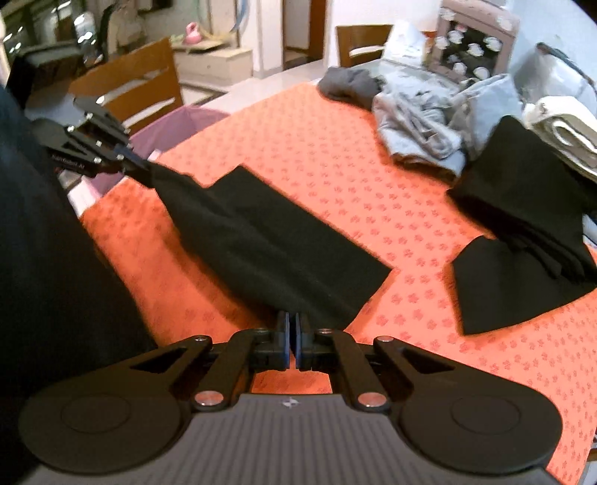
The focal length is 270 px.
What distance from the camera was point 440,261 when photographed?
0.926 ft

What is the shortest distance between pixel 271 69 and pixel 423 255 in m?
3.13

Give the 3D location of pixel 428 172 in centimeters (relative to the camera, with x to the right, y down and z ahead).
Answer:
(20.9, -11.7, 37.4)

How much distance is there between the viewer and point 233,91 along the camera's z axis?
94.05 inches

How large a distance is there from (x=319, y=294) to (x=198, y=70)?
3268 mm

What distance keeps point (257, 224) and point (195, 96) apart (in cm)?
271.3

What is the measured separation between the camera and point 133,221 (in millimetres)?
312

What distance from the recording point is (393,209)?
0.33 metres

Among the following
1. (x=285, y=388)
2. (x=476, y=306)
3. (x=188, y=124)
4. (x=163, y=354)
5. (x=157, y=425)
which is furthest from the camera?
(x=188, y=124)

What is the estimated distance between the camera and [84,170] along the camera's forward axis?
0.18 meters

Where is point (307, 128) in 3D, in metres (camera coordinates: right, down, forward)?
(0.028, -0.202, 0.432)

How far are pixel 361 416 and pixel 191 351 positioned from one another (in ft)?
0.17

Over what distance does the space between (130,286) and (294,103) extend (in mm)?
435

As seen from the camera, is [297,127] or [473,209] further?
[297,127]

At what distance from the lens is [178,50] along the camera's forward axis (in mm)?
2546

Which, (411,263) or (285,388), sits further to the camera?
(411,263)

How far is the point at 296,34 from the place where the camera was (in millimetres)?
3029

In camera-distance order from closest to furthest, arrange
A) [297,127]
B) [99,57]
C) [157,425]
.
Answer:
[157,425] < [297,127] < [99,57]

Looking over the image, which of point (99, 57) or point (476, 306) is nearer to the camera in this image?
point (476, 306)

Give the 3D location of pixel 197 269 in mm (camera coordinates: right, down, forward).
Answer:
(-94, 19, 273)

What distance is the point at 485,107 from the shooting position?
29.2 cm

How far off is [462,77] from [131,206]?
1.02m

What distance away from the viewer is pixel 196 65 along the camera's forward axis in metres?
2.50
